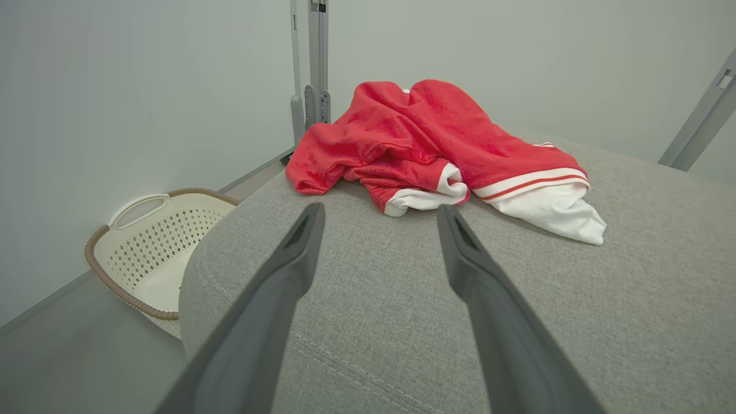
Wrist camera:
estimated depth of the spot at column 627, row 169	37 centimetres
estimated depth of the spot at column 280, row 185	31 centimetres
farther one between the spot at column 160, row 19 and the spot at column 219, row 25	the spot at column 219, row 25
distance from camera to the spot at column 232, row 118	68 centimetres
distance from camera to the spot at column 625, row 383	17 centimetres
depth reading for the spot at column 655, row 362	18 centimetres
